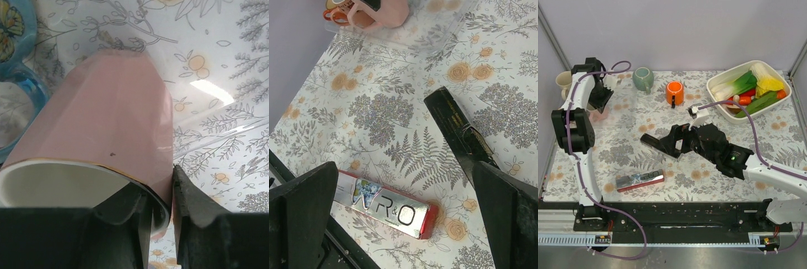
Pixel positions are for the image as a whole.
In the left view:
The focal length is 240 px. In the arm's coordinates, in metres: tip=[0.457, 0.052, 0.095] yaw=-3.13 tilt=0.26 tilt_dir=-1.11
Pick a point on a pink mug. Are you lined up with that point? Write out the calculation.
Pink mug: at (106, 129)
Where the gripper would land: (174, 104)
Offset right in the picture ≈ -0.022 m
Offset up in the picture ≈ 0.043 m (as if seen from straight overhead; perspective puts the point's pixel below the landing spot)
Picture right, in the arm's axes = (cos(yaw), sin(yaw)) = (cos(-3.13), sin(-3.13)) = (-1.000, -0.012)
Picture up, in the arm's axes = (-sin(yaw), cos(yaw)) = (0.012, -1.000)
Move = offset right × picture right + offset up × picture up = -0.022 × (-1.000, -0.012) + 0.043 × (0.012, -1.000) = (0.023, -0.043) m
Goal = tip + move = (0.457, 0.052) + (0.023, -0.043) = (0.480, 0.009) m
Length of the move = √(0.023² + (-0.043)²) = 0.049 m
Lined up (within 0.02 m)? 0.049 ≥ 0.02, so no
